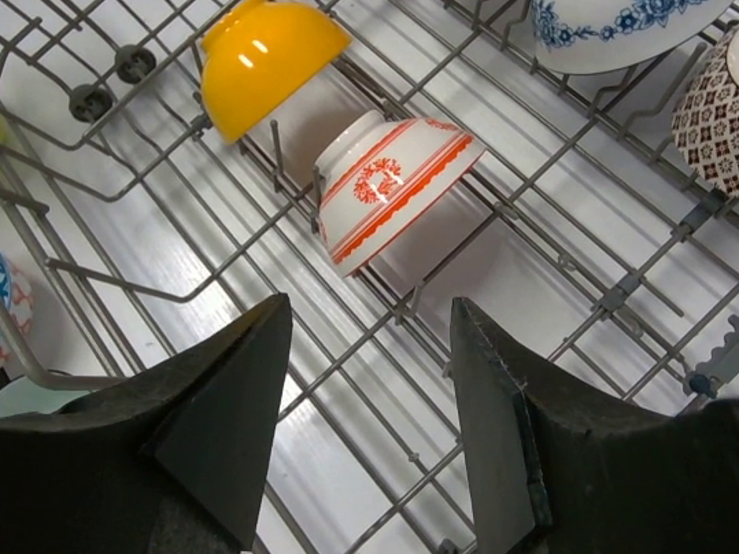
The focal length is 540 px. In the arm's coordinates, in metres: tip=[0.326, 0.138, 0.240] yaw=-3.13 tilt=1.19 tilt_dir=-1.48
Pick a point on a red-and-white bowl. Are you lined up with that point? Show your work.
Red-and-white bowl: pixel (396, 189)
Where the gripper would land, going straight down: (445, 371)
Gap right in the picture: about -0.010 m
Gap up in the picture: about 0.078 m
Picture right, in the arm's axes = (cos(yaw), sin(yaw)) = (cos(-3.13), sin(-3.13)) = (-1.000, -0.012)
Picture up, in the arm's axes = (-sin(yaw), cos(yaw)) = (0.012, -1.000)
Move = gap right * picture right + gap up * picture up = -0.010 * (-1.000, -0.012) + 0.078 * (0.012, -1.000) = (0.011, -0.078) m
New position = tip + move = (0.326, 0.138) + (0.011, -0.078) = (0.337, 0.060) m
Length of the move = sqrt(0.011^2 + (-0.078)^2) = 0.079 m
Lined up (within 0.02 m)? 0.079 >= 0.02, so no
